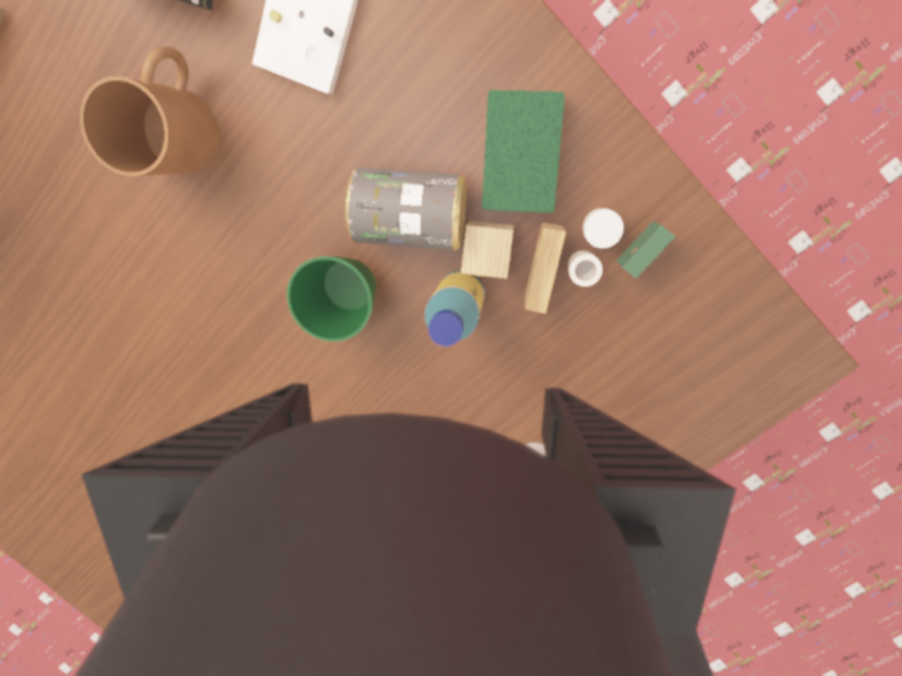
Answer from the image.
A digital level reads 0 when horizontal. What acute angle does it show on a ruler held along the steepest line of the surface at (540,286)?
Approximately 0°.
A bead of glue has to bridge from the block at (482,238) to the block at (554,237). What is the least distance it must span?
Approximately 2.4 cm.
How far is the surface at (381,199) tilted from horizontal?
Approximately 17°.
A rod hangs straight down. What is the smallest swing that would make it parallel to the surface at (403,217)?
Approximately 83°.
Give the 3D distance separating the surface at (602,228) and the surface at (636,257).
Approximately 4.5 cm.
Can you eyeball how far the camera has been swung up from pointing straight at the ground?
Approximately 19°.
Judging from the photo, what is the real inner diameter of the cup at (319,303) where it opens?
Approximately 8.2 cm.
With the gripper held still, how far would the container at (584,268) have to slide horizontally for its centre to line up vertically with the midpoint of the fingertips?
Approximately 10.0 cm.
